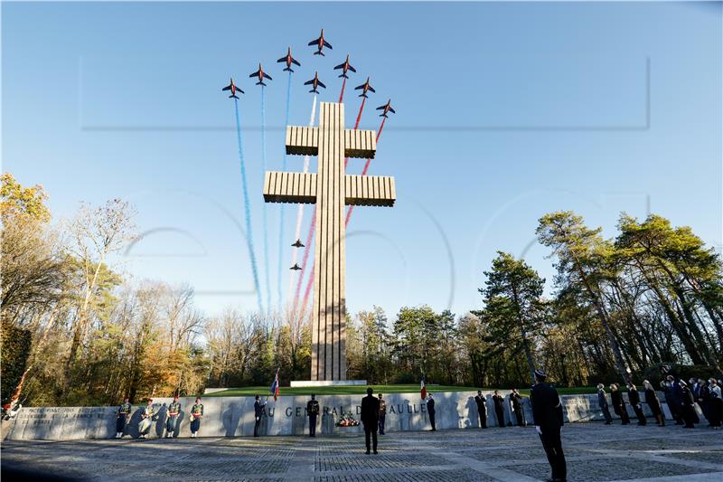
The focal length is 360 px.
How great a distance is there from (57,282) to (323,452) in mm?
25355

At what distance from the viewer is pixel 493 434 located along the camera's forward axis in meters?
14.5

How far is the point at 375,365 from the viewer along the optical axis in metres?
58.2

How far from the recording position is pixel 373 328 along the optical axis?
65438 mm

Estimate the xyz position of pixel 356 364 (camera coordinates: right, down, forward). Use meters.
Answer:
(-0.80, 19.82, 58.00)

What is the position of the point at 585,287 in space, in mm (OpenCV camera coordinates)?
(20991, 4325, 34000)

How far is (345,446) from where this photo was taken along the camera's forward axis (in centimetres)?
1200

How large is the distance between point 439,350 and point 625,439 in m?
48.5

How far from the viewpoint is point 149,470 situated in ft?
26.1

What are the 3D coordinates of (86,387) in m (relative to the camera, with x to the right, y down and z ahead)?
(-23.33, 12.41, 30.72)

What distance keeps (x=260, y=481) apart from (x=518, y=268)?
135 feet

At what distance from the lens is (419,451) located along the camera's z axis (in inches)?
401

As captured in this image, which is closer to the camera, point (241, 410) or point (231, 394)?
point (241, 410)

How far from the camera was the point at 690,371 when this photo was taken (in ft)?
92.0

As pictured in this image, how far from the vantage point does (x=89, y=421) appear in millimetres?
16484

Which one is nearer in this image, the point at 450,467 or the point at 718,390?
the point at 450,467

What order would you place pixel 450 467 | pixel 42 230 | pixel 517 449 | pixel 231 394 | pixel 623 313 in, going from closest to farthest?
pixel 450 467, pixel 517 449, pixel 231 394, pixel 42 230, pixel 623 313

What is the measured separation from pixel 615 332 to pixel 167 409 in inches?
1692

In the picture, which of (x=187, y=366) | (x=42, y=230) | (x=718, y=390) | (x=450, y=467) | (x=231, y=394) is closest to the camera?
(x=450, y=467)

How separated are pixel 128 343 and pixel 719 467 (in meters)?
41.8

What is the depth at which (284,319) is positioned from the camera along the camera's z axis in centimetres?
5834

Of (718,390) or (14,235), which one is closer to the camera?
(718,390)

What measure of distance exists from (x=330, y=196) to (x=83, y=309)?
69.4 ft
